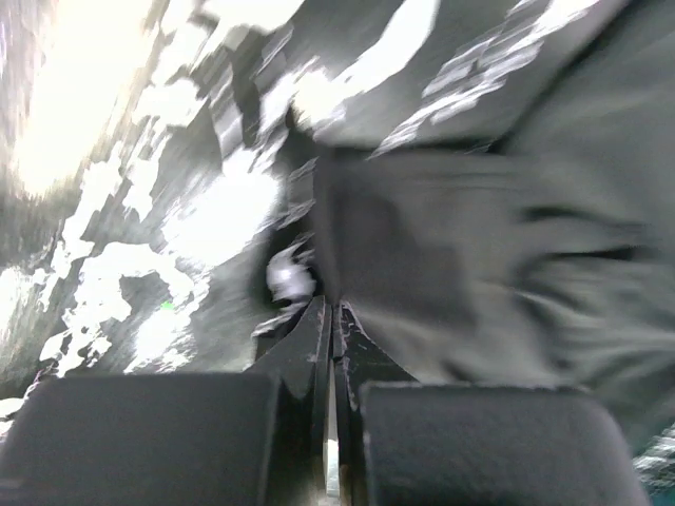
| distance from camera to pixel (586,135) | 8.2 in |
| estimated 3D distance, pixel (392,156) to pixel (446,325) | 4.6 in |
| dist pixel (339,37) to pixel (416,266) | 4.8 in |
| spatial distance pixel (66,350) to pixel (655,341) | 14.8 in |
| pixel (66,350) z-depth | 8.4 in |
